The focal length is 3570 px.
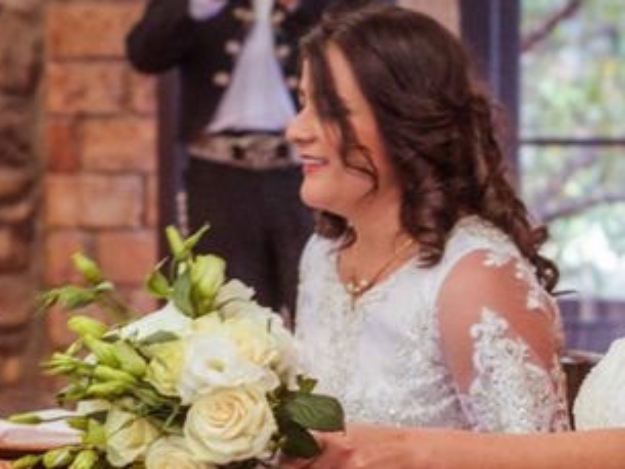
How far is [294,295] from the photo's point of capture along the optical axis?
25.4 ft

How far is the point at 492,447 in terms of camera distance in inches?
139

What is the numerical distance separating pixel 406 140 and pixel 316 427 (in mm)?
1458

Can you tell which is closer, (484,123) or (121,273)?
(484,123)

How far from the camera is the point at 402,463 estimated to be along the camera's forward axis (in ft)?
11.4

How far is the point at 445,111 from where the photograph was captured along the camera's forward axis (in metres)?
4.81

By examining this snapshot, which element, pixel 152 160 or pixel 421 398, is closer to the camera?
pixel 421 398

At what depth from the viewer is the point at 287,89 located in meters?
7.90

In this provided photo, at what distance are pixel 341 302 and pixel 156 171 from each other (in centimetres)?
397

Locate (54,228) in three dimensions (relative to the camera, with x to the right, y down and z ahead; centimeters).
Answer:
(-65, -2, 902)

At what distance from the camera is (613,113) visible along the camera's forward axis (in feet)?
30.1

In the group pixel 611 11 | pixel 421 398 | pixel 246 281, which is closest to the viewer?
pixel 421 398

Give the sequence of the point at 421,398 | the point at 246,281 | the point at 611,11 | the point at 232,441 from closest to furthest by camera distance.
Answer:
1. the point at 232,441
2. the point at 421,398
3. the point at 246,281
4. the point at 611,11

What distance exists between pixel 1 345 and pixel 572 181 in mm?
1515

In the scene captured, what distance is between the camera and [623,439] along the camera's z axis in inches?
141

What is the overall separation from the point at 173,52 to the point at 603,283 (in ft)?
5.53

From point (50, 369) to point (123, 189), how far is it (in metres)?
5.42

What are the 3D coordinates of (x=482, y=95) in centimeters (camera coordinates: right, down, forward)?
(23, -19, 488)

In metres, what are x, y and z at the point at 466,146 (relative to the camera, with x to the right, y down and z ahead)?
(0.21, -0.12, 4.82)

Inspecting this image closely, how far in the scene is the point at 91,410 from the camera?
3.39 meters

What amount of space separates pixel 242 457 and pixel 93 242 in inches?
223

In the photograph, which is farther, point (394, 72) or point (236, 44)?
point (236, 44)

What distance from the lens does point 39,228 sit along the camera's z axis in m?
9.17
